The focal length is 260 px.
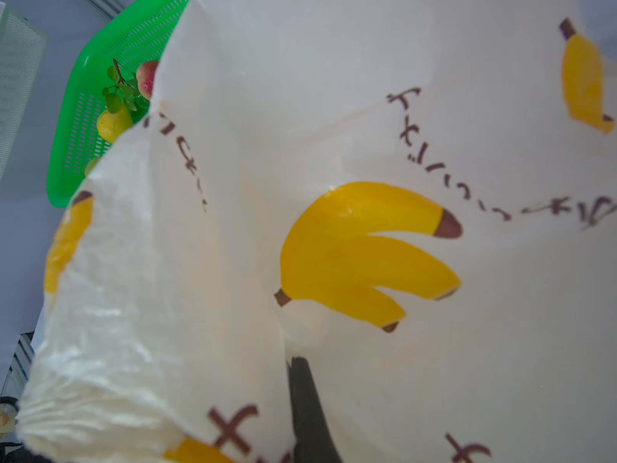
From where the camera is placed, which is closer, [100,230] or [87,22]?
[100,230]

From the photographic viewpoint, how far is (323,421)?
2.67 inches

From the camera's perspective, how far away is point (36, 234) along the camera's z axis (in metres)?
0.517

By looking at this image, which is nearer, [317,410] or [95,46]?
[317,410]

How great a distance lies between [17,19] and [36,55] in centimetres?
4.8

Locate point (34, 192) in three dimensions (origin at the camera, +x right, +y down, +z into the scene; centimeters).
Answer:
(-58.1, -7.7, 50.0)

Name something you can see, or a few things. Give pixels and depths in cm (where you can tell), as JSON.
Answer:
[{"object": "green basket", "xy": [98, 60], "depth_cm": 39.8}, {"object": "plastic bag", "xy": [322, 101]}]

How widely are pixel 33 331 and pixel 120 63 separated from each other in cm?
58.9

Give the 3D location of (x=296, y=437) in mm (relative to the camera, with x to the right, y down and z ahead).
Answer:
(-3, 47, 64)

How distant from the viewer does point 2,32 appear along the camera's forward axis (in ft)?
1.065

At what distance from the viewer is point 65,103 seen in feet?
1.294

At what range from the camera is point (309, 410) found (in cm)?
7.0

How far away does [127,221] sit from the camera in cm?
6.1

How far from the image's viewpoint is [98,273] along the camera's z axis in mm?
58

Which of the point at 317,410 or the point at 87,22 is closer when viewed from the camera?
the point at 317,410

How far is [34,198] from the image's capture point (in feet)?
1.647

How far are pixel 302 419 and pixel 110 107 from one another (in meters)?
0.532
